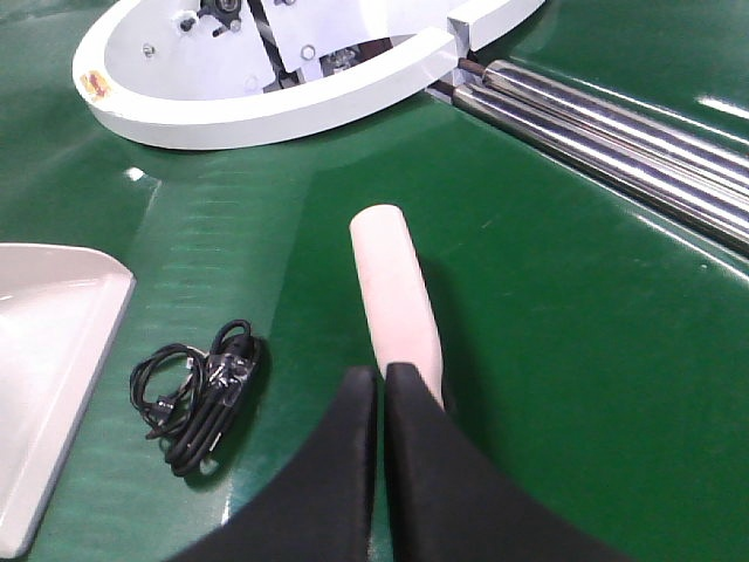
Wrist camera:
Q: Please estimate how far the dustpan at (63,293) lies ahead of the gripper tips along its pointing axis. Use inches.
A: 13.0 inches
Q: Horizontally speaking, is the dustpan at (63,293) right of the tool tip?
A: no
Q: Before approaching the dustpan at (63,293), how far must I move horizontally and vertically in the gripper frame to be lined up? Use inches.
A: left: 9.9 inches / down: 4.8 inches
